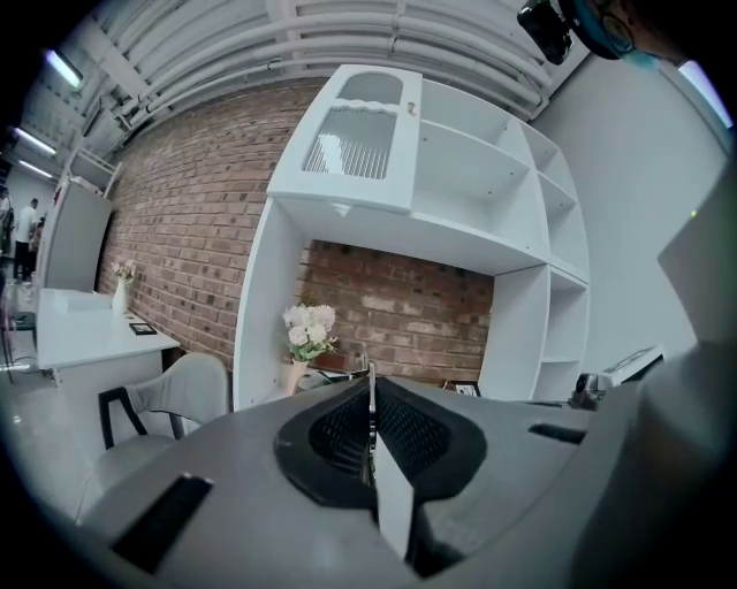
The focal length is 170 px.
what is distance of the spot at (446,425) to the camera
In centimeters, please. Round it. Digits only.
5
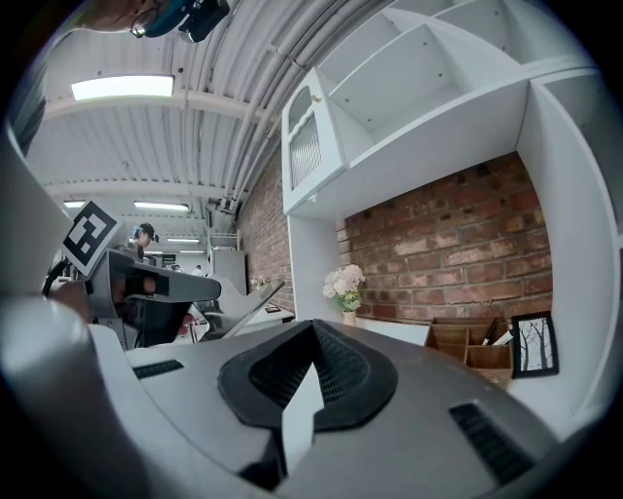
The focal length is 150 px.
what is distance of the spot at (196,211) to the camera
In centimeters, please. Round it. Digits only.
320
